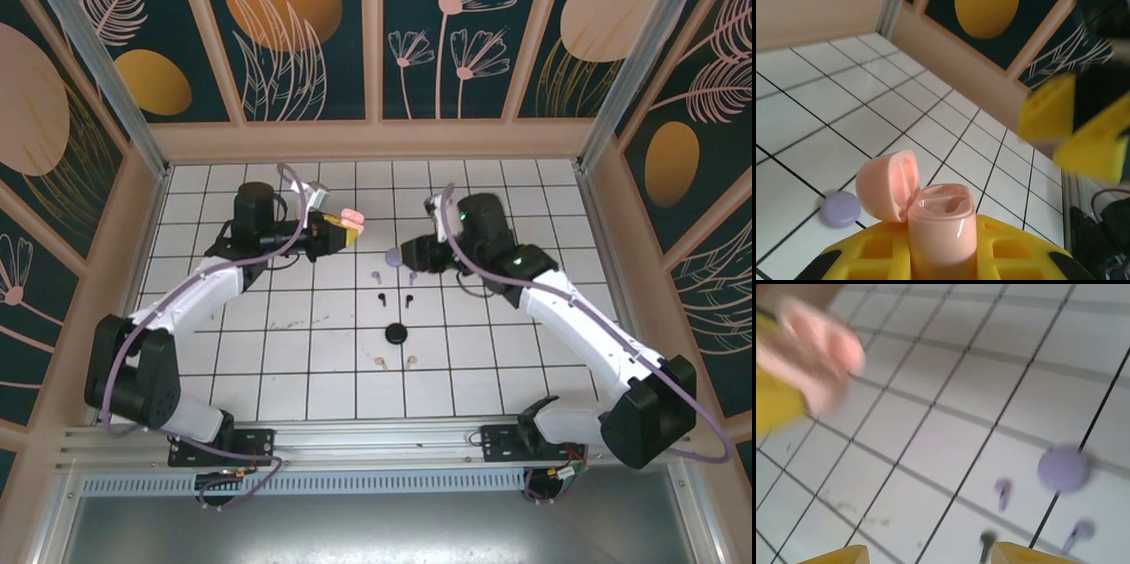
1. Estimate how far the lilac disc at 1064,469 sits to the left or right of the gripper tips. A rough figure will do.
To be in line with the lilac disc at 1064,469, the fingertips should slide 14 cm right.
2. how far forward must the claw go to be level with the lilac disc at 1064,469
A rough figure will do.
Measured along the approach axis, the fingertips are short of the lilac disc at 1064,469 by 19 cm.
